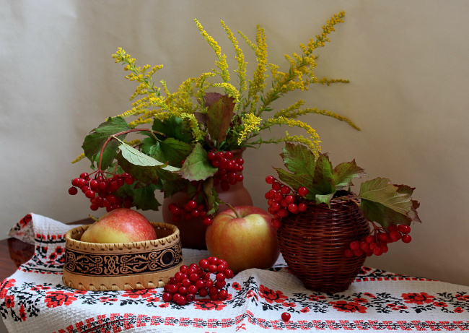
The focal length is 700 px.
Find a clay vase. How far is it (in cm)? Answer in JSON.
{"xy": [196, 225], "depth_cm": 90.1}
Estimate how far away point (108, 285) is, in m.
0.758
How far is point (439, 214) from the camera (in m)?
0.841
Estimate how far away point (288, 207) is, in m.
0.745
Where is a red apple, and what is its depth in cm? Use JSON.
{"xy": [120, 227], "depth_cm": 77.2}
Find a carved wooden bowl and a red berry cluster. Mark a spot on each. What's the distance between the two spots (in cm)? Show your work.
Carved wooden bowl: at (121, 261), depth ≈ 75.6 cm
Red berry cluster: at (198, 282), depth ≈ 75.0 cm
Gap in the image plane ≈ 8.6 cm
Depth gap = 75.6 - 75.0 = 0.6 cm
Straight-line distance = √(gap in the image plane² + depth gap²) = √(8.6² + 0.6²) = 8.6 cm
